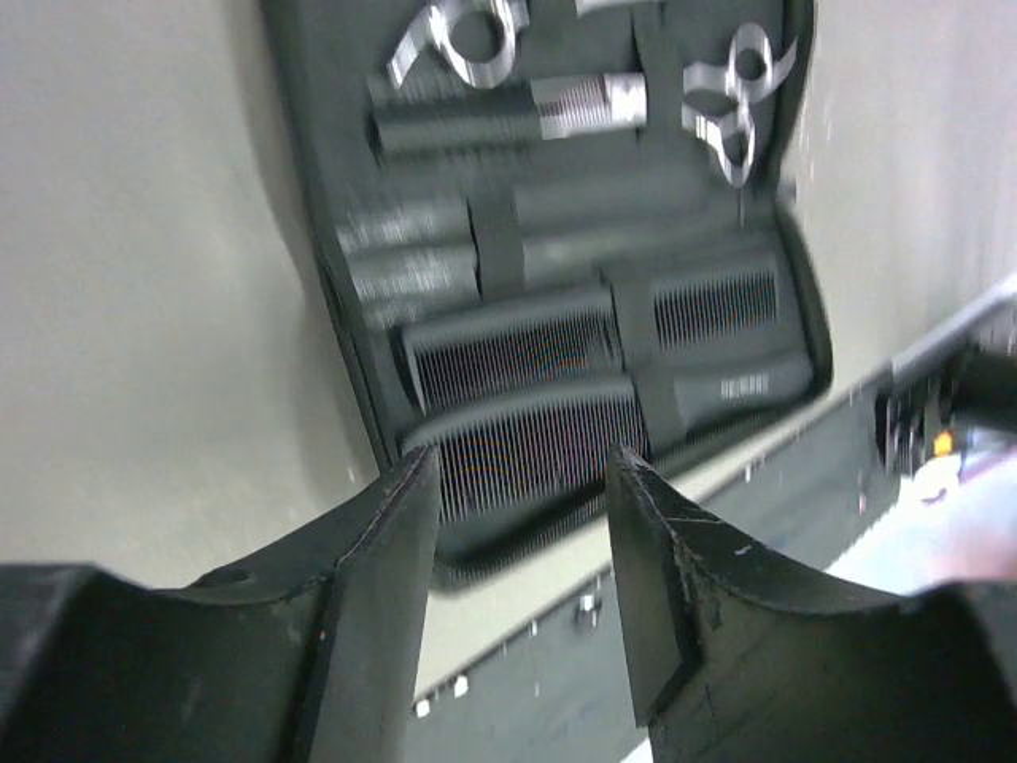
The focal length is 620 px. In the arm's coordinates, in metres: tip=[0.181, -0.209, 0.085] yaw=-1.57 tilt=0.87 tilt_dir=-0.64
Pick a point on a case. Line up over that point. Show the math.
Case: at (545, 301)
Spot straight below the gripper: (424, 416)
Error right in the image ~ 0.052 m
Error up in the image ~ 0.032 m
Image right, in the arm's axes = (cos(yaw), sin(yaw)) = (cos(-1.57), sin(-1.57)) = (0.001, -1.000)
Image up, in the arm's axes = (-sin(yaw), cos(yaw)) = (1.000, 0.001)
Move = error right * image right + error up * image up = 0.052 * (0.001, -1.000) + 0.032 * (1.000, 0.001) = (0.032, -0.052) m
New position = tip + move = (0.181, -0.209) + (0.032, -0.052) = (0.213, -0.261) m
Distance to move = sqrt(0.032**2 + (-0.052)**2) = 0.061 m
Lined up already (within 0.02 m)? 0.061 >= 0.02, so no
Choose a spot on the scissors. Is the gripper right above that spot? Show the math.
Scissors: at (429, 30)
Spot straight below the gripper: (424, 416)
Error right in the image ~ 0.013 m
Error up in the image ~ 0.115 m
Image right, in the arm's axes = (cos(yaw), sin(yaw)) = (cos(-1.57), sin(-1.57)) = (0.001, -1.000)
Image up, in the arm's axes = (-sin(yaw), cos(yaw)) = (1.000, 0.001)
Move = error right * image right + error up * image up = 0.013 * (0.001, -1.000) + 0.115 * (1.000, 0.001) = (0.115, -0.013) m
New position = tip + move = (0.181, -0.209) + (0.115, -0.013) = (0.296, -0.222) m
Distance to move = sqrt(0.115**2 + (-0.013)**2) = 0.116 m
Lined up (within 0.02 m)? 0.116 >= 0.02, so no
